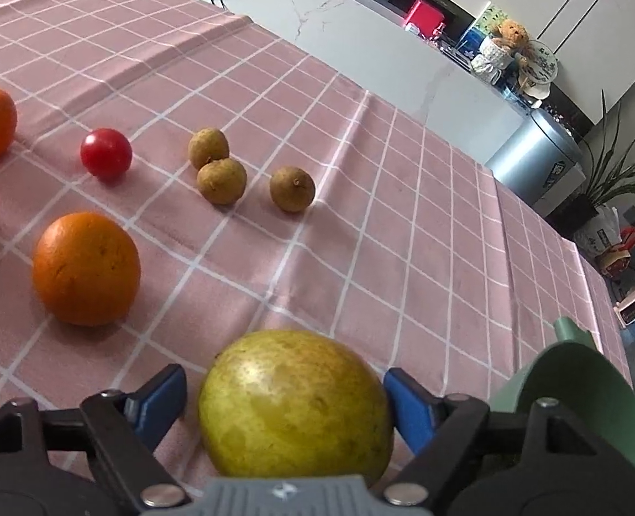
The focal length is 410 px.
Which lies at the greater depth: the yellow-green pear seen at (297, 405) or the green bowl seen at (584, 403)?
The green bowl is further.
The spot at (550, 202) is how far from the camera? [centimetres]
It's 165.8 centimetres away.
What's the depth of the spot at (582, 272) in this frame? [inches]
Roughly 18.2 inches.
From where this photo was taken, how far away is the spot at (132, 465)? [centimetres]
About 6.0 centimetres from the camera.
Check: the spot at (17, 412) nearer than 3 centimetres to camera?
no
